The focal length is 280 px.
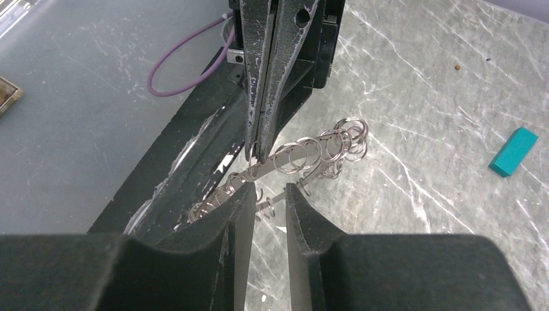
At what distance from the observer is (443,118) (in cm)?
41.9

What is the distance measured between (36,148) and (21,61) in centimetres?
17.9

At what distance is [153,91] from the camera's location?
17.81 inches

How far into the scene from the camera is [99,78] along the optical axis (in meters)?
0.469

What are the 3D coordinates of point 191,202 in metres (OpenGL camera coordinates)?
(-0.125, -0.068, -0.396)

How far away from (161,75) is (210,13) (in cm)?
14.5

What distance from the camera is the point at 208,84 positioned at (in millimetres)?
452

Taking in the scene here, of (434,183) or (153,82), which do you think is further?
(153,82)

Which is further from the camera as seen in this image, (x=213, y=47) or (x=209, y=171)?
(x=213, y=47)

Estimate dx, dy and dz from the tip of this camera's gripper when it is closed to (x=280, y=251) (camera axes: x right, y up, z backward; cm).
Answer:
(0.7, -11.0, -22.2)

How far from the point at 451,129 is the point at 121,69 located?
0.536m

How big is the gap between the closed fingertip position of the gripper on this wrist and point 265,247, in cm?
24.8

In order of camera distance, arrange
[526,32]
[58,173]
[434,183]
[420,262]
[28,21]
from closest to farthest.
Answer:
[420,262]
[434,183]
[58,173]
[526,32]
[28,21]

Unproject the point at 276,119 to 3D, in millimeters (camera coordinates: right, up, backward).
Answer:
(-2, 20, -165)

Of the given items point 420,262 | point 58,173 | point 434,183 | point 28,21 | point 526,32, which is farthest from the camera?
point 28,21

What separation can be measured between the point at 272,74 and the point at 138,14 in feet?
1.591

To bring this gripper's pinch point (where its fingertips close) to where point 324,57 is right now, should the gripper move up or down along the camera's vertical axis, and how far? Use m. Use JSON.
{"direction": "up", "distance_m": 0.085}

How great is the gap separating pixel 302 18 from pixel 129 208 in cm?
36.2

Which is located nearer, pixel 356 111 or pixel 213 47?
pixel 356 111

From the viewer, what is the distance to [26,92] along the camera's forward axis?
0.467 m

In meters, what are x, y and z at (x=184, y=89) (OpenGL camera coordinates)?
(-0.151, 0.103, -0.447)

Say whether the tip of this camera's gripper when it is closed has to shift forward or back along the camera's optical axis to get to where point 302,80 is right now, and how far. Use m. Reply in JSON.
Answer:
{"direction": "forward", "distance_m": 0.048}

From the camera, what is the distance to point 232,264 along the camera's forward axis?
0.083m

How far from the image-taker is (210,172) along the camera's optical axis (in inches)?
16.09

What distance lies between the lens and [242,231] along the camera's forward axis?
104 millimetres

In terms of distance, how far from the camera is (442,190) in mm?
386

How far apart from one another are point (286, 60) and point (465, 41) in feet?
1.484
